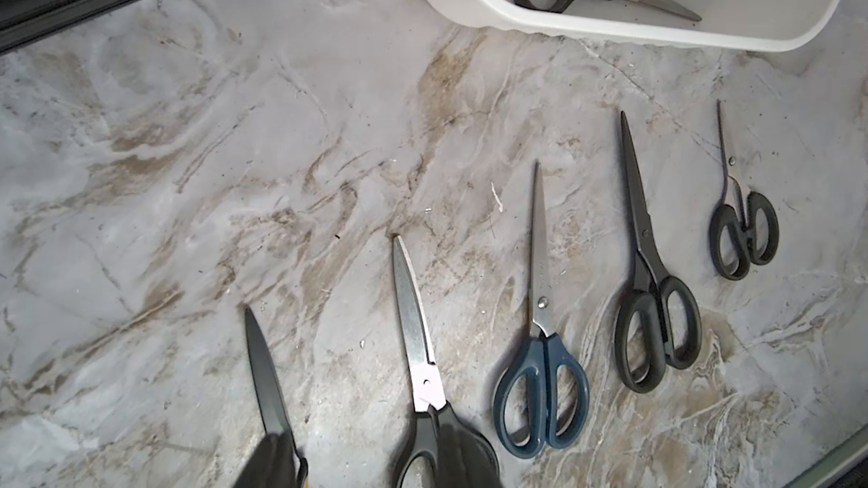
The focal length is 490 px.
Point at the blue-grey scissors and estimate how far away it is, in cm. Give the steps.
Location: (544, 355)
Endpoints: (540, 171), (540, 451)
Span in pixels = 451 - 171 = 280 px
True span: about 15.9 cm
Distance = focal length * true span / span in pixels = 490 * 15.9 / 280 = 27.8 cm
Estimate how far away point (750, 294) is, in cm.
35.1
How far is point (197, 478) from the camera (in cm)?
24.5
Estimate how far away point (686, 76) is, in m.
0.32
